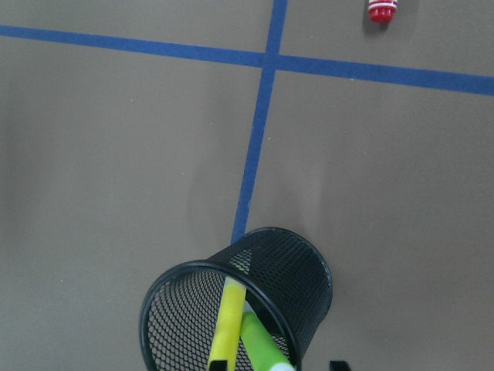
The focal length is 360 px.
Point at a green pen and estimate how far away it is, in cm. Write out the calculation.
Location: (258, 343)
Endpoints: (248, 356), (272, 339)
Apparent span = √((272 − 248)² + (356 − 339)²) = 29 px
Actual span ≈ 1.5 cm
Depth = focal length × actual span ÷ apparent span = 360 × 1.5 ÷ 29 = 18.6 cm
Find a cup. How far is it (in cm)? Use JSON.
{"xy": [301, 270], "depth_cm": 21.3}
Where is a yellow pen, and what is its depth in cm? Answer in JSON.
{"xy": [225, 325], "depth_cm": 19.2}
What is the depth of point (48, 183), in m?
0.352
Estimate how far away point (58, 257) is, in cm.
35.8
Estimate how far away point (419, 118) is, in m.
0.214
